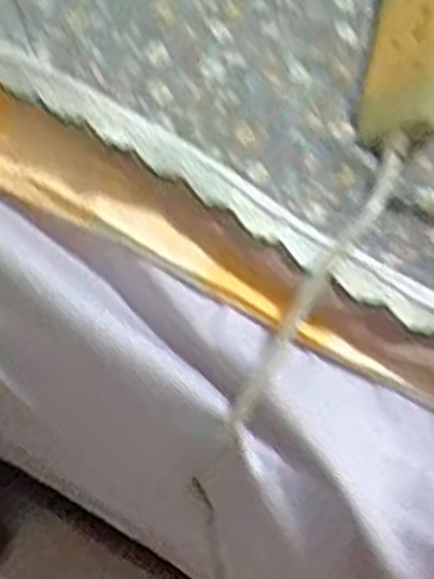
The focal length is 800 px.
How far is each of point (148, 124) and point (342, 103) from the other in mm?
114

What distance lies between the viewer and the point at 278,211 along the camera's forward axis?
0.451 meters

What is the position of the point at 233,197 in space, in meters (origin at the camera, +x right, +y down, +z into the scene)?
(0.009, -0.048, 0.451)

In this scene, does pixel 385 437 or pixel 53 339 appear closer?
pixel 385 437

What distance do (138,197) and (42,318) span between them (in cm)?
9.9

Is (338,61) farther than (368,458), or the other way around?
(338,61)

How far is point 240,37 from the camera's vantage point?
500 mm

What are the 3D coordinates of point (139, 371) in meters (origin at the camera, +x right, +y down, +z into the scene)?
(-0.046, 0.050, 0.478)

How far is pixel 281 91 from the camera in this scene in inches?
19.17

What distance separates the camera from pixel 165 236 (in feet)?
1.553

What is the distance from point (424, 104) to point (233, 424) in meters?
0.201

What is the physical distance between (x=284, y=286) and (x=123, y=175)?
0.378ft

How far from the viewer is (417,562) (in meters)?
0.416

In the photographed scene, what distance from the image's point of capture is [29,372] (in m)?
0.553

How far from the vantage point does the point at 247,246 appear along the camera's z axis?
0.453 metres

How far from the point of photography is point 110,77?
473 millimetres

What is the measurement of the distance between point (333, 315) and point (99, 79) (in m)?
0.185

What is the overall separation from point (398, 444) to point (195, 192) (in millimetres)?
179

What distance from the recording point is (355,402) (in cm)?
44.6

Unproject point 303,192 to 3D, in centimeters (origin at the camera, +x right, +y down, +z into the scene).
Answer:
(4.8, -5.2, 45.9)
